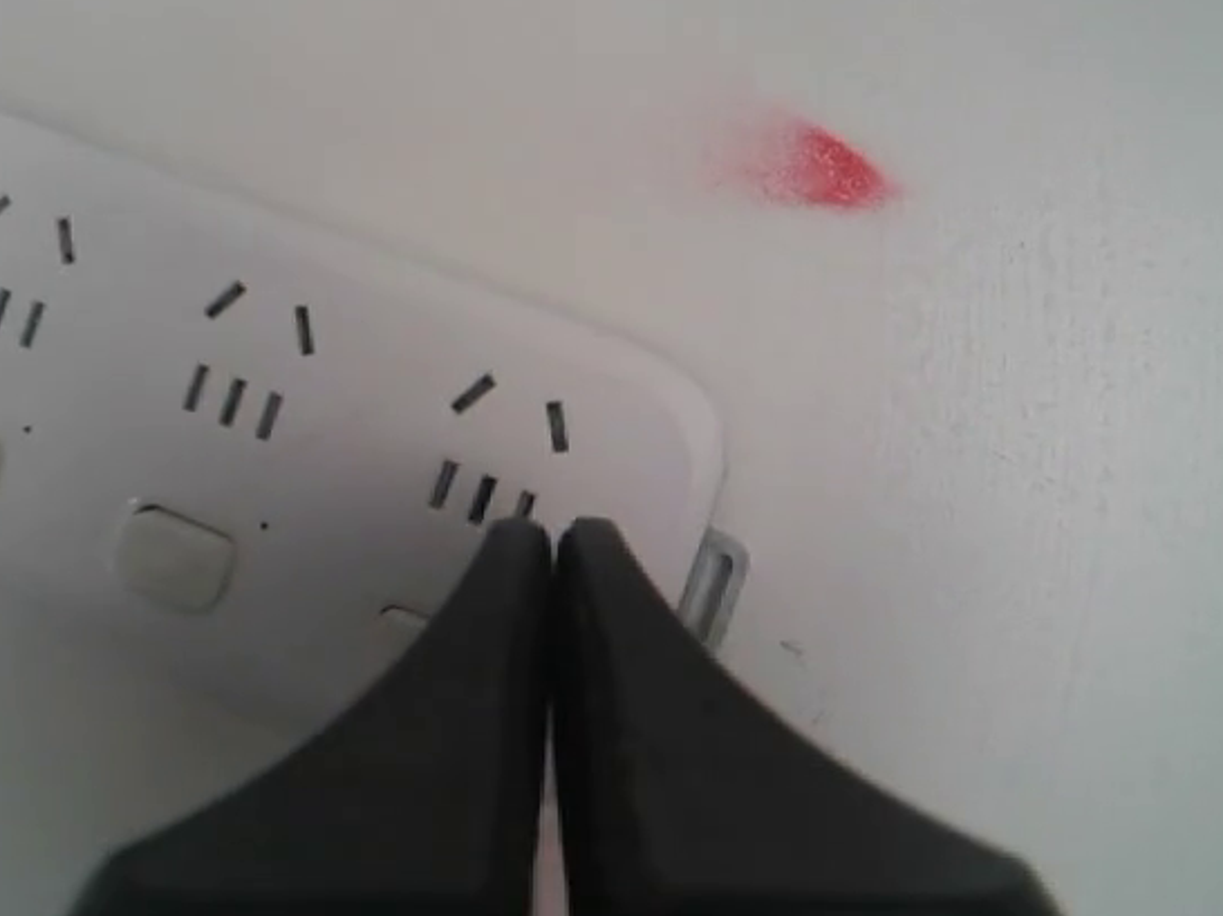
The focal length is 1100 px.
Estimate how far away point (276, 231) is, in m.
0.18
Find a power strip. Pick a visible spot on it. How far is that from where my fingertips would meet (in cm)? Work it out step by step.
Where the fingertips would meet: at (552, 656), depth ~ 12.0 cm
Power strip: at (95, 359), depth ~ 17.6 cm
Forward = object depth - fingertip depth = 17.6 - 12.0 = 5.6 cm
Right of the fingertips ~ -7.2 cm
Down from the fingertips ~ -3.2 cm
Straight-line distance = sqrt(forward**2 + right**2 + down**2) = sqrt(5.6**2 + (-7.2)**2 + (-3.2)**2) = 9.7 cm
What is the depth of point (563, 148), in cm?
18.8
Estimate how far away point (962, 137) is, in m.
0.18
